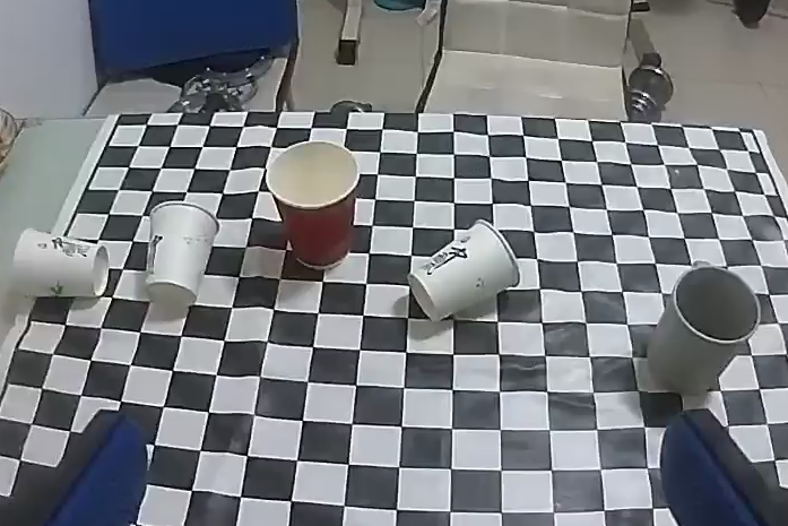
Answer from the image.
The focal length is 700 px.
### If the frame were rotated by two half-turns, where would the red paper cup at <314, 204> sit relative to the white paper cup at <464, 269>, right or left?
left

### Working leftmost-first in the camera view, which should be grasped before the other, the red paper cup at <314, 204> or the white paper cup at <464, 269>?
the red paper cup

